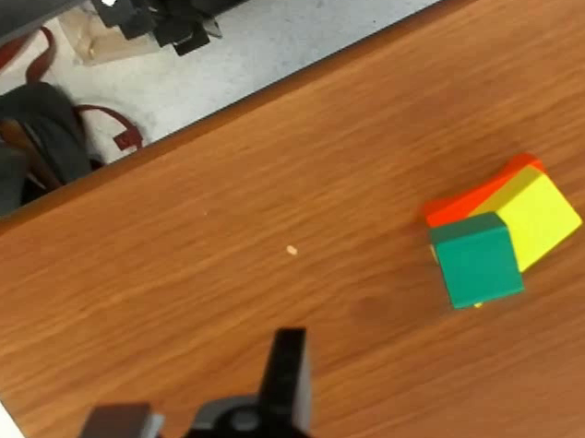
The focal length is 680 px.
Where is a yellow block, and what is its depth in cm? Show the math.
Location: (530, 203)
Edge pixels: (502, 187), (553, 247)
Size in pixels = √((553 - 502)² + (247 - 187)²) = 79 px
Real size ≈ 3.4 cm
Distance = focal length × real size / size in pixels = 680 × 3.4 / 79 = 29.3 cm
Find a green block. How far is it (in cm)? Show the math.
Location: (472, 242)
Edge pixels: (465, 220), (488, 299)
Size in pixels = √((488 - 465)² + (299 - 220)²) = 82 px
Real size ≈ 3.3 cm
Distance = focal length × real size / size in pixels = 680 × 3.3 / 82 = 27.4 cm
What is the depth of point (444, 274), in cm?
26.2
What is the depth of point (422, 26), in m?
0.321
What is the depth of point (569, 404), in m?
0.387
